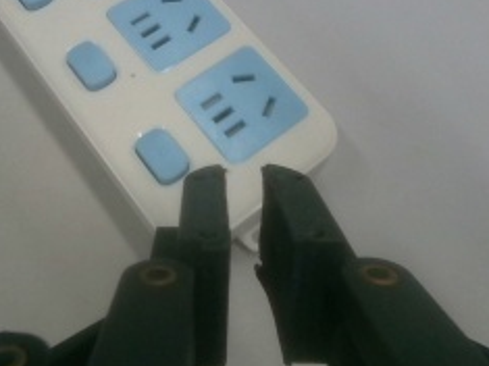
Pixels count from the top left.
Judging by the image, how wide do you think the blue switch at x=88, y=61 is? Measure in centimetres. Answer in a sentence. Measured across, the blue switch at x=88, y=61 comes to 1.3 centimeters.
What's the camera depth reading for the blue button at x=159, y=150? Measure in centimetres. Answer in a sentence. From where the picture was taken, the blue button at x=159, y=150 is about 14.6 centimeters away.
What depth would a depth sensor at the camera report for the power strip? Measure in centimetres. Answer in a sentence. From where the picture was taken, the power strip is about 15.3 centimeters away.
